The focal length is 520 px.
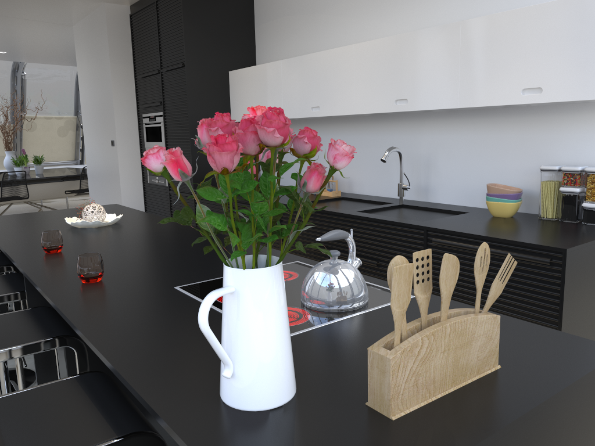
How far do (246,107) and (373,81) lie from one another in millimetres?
1769

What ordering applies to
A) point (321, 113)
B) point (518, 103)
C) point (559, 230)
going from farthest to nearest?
point (321, 113)
point (518, 103)
point (559, 230)

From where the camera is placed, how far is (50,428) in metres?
1.19

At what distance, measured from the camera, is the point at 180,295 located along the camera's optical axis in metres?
1.78

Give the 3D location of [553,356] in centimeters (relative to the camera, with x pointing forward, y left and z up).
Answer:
(123, -61, -32)

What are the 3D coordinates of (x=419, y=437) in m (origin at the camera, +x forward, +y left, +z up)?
(0.92, -0.22, -0.38)

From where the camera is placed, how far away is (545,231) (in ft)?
8.81

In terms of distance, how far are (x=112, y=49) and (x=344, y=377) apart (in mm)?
5791

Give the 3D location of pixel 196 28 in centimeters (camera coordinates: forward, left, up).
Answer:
(504, 99, 191)

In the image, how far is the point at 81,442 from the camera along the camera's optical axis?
1129mm

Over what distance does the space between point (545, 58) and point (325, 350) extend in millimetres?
2240

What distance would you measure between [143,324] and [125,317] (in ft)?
0.30

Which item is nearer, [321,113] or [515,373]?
[515,373]

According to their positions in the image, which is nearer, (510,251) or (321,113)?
(510,251)

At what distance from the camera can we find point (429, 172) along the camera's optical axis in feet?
12.7

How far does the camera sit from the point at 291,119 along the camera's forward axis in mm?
4837

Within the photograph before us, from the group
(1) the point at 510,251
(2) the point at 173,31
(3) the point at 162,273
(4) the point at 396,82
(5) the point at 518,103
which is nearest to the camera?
(3) the point at 162,273

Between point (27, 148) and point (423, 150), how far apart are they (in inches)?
430

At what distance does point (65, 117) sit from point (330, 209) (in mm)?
10766

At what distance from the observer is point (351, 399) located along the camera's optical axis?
1.06m

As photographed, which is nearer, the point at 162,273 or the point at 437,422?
the point at 437,422

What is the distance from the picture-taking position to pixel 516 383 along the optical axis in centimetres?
111

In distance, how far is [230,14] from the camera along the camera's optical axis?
525 centimetres
